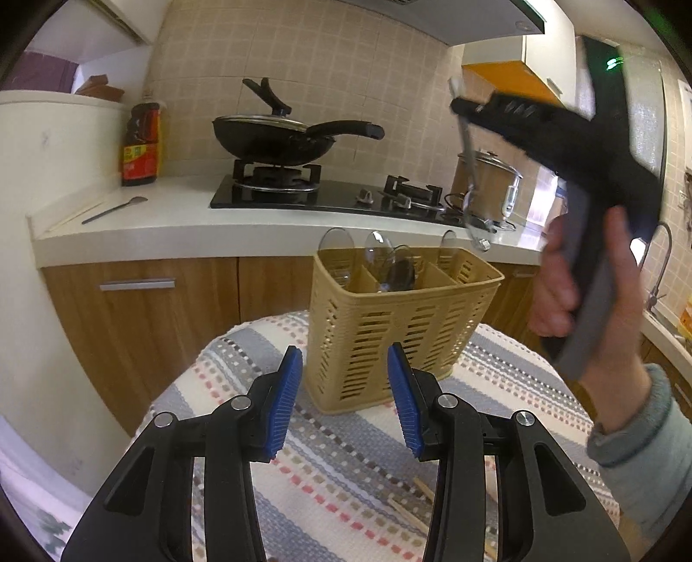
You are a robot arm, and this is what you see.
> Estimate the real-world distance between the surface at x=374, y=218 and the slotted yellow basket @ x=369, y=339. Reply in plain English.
Around 33.7 centimetres.
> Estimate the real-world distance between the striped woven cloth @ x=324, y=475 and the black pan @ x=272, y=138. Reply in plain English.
Around 54.9 centimetres.
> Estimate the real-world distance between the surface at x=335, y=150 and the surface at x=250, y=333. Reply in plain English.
Around 79.6 centimetres.
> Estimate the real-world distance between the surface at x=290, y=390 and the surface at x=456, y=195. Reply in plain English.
Around 96.0 centimetres.
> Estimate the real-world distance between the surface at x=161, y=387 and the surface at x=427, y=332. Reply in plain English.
Around 53.9 centimetres.
